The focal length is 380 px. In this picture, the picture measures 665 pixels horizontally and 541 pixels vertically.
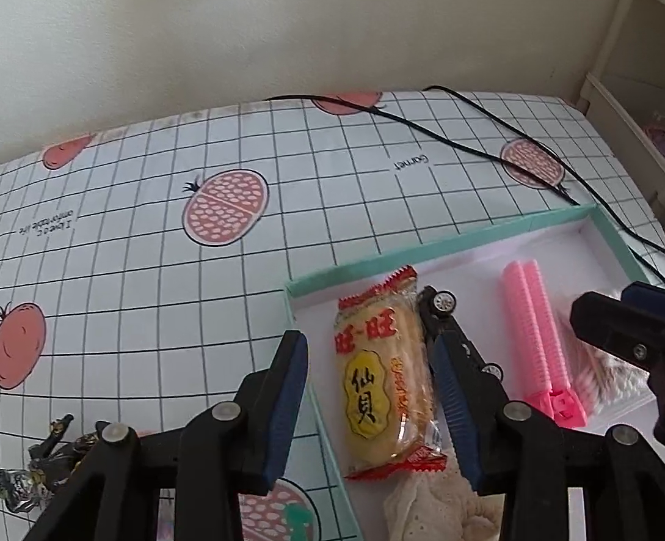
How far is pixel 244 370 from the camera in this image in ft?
0.66

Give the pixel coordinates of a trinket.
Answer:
(43, 467)

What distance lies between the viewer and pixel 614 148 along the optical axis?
36.3 cm

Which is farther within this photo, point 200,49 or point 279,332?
point 200,49

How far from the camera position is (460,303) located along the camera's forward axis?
0.21 metres

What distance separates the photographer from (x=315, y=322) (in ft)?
0.69

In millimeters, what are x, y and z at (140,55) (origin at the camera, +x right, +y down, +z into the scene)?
(-214, -225, 318)

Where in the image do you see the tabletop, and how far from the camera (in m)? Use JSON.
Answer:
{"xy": [126, 253], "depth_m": 0.238}

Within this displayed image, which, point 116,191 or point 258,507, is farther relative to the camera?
point 116,191

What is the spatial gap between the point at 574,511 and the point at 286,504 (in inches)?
6.31

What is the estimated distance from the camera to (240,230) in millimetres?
248

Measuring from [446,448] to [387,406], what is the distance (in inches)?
1.59

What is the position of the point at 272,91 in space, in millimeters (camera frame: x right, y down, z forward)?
(-73, -203, 391)

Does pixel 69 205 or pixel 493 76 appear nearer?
pixel 69 205

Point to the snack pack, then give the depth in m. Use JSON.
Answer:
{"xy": [385, 376], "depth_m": 0.161}

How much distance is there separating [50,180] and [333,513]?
0.36 metres

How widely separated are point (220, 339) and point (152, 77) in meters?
0.32

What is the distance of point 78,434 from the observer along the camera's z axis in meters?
0.17

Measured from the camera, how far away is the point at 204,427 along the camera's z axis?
0.237ft

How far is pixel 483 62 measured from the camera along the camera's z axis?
1.245 ft
